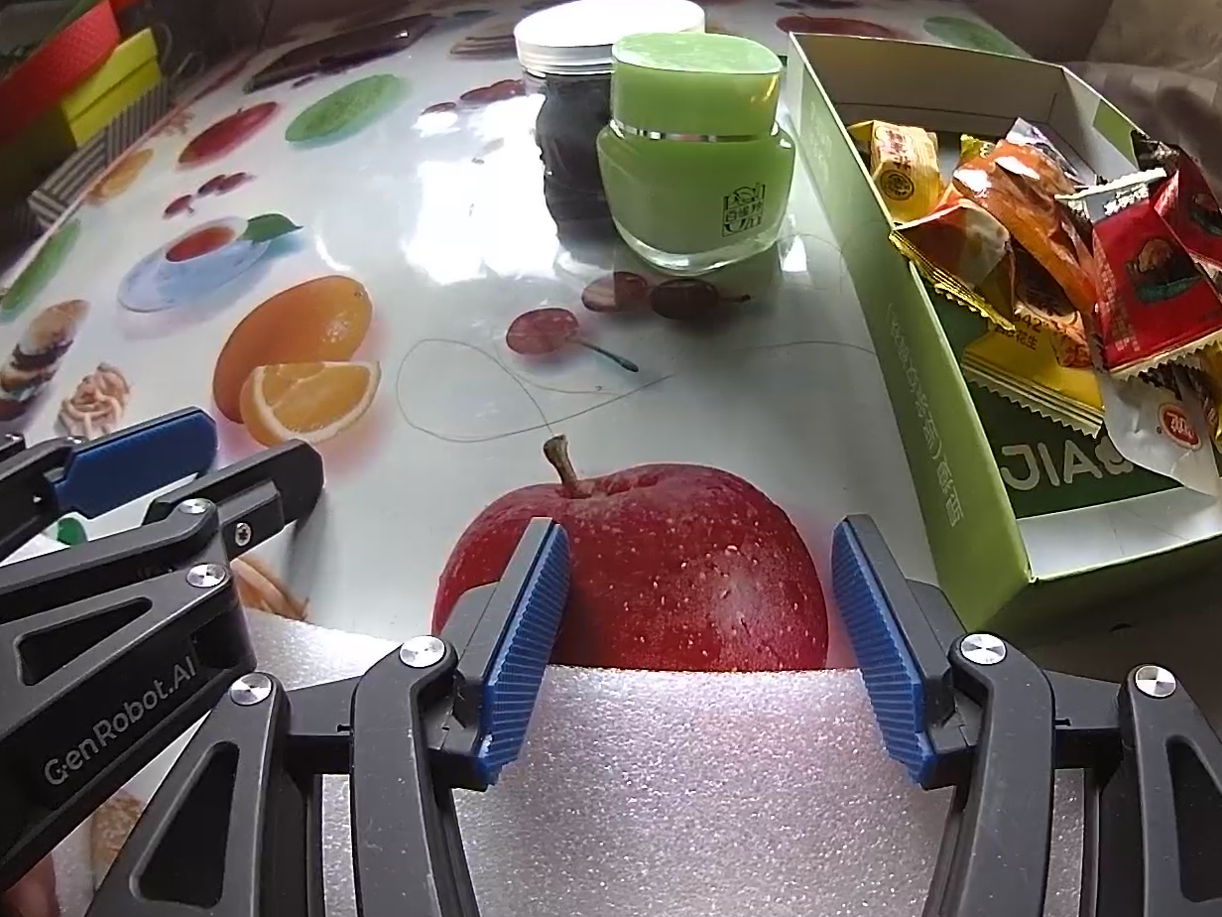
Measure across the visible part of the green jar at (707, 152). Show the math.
Real size: about 5.6 cm
Edge pixels: (598, 155), (795, 151)
Size in the image = sqrt((795 - 598)^2 + (155 - 151)^2) = 197 px
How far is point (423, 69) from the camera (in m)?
0.337
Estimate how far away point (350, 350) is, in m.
0.168
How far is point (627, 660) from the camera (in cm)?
11.1
